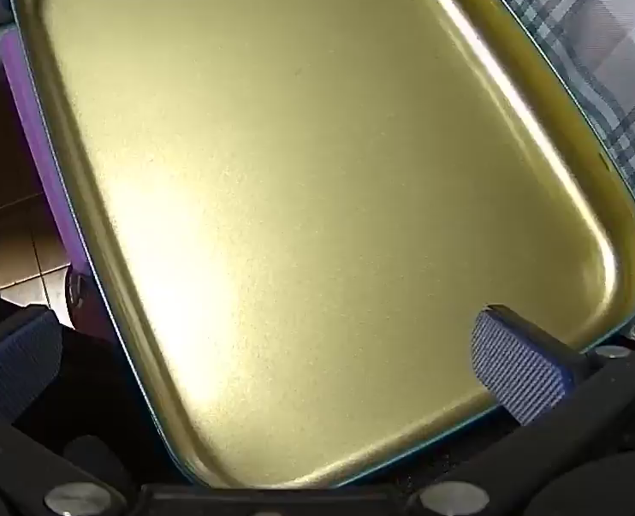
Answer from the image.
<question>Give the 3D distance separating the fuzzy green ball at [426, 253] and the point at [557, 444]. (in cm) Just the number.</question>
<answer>Can't see any fuzzy green ball.</answer>
<question>What's the distance from my viewpoint to the empty gold metal tray at [628, 239]? (in cm) Just the number.</question>
<answer>24.7</answer>
<question>the depth at the point at [526, 361]? (in cm) Just the number.</question>
<answer>11.7</answer>
